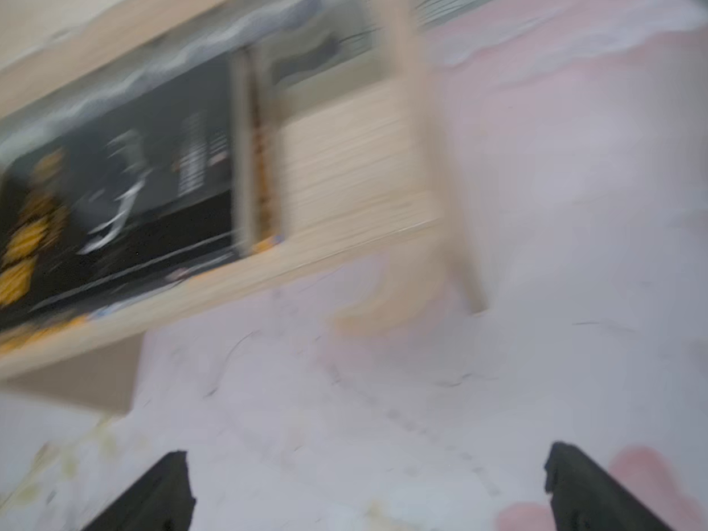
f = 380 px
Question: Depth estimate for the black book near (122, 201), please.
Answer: 24.7 centimeters

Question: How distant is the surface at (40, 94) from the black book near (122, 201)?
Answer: 11.3 centimeters

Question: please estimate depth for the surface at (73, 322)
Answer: 23.0 centimeters

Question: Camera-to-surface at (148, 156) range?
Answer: 26.0 centimeters

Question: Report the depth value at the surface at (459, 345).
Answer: 27.9 centimeters

